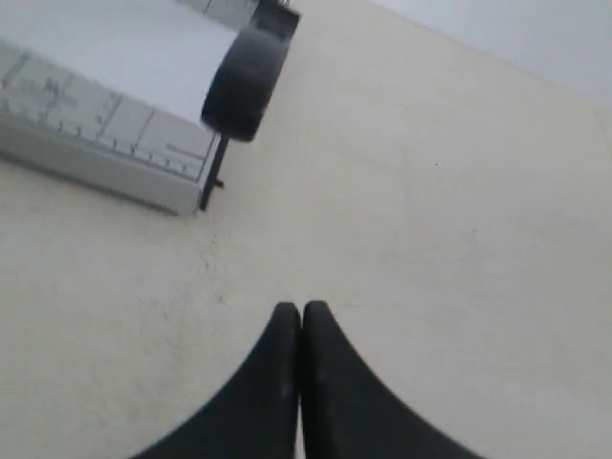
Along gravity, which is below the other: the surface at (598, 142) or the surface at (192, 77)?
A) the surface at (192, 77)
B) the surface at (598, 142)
B
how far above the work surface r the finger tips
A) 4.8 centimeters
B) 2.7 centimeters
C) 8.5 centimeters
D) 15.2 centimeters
D
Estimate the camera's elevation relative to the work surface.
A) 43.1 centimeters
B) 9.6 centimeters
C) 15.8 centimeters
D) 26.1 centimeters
D
